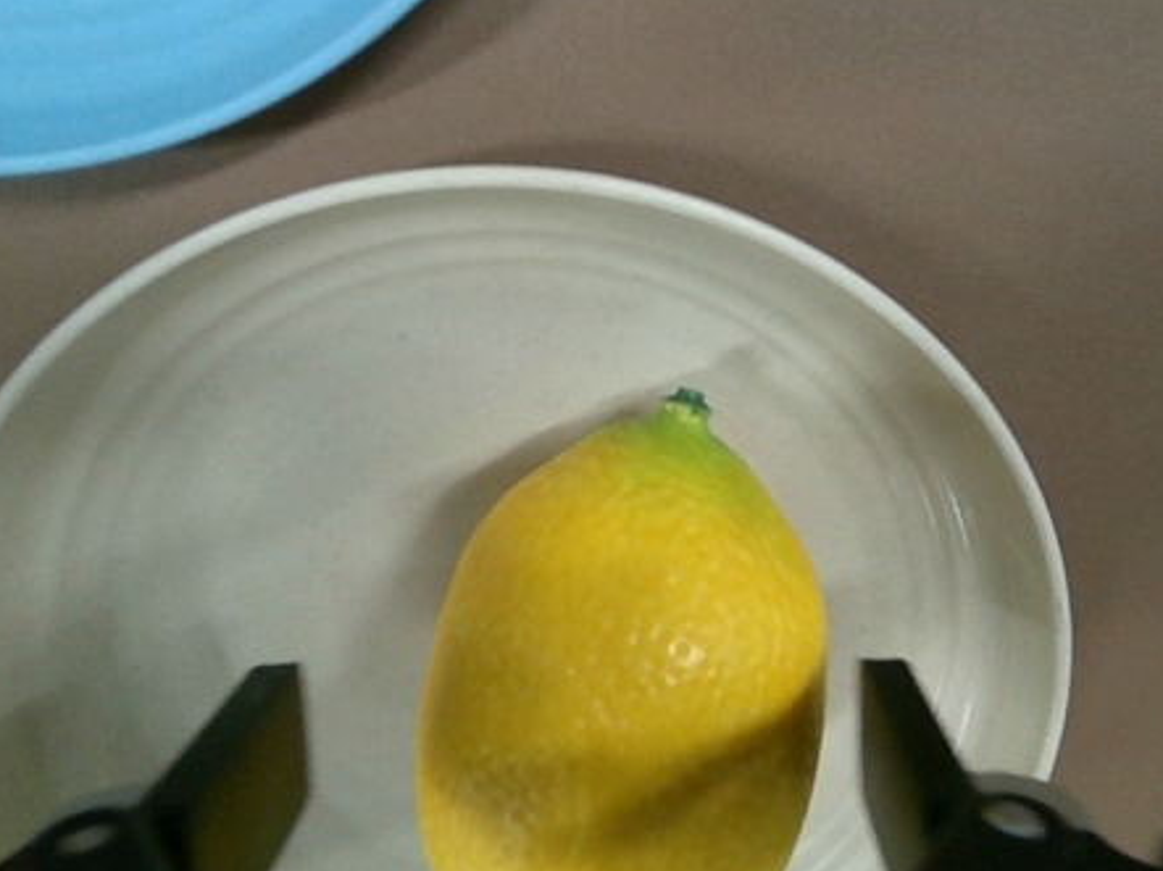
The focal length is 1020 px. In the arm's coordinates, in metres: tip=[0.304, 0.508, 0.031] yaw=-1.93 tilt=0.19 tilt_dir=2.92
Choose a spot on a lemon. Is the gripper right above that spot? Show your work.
Lemon: pixel (624, 672)
Where the gripper would land: (584, 682)
Error right in the picture ≈ 0.007 m
Error up in the picture ≈ 0.020 m
Picture right, in the arm's axes = (cos(yaw), sin(yaw)) = (cos(-1.93), sin(-1.93)) = (-0.352, -0.936)
Picture up, in the arm's axes = (-sin(yaw), cos(yaw)) = (0.936, -0.352)
Move = error right × picture right + error up × picture up = 0.007 × (-0.352, -0.936) + 0.020 × (0.936, -0.352) = (0.016, -0.014) m
New position = tip + move = (0.304, 0.508) + (0.016, -0.014) = (0.320, 0.494) m
Distance to move = √(0.016² + (-0.014)²) = 0.021 m
Lined up (within 0.02 m)? 0.021 ≥ 0.02, so no
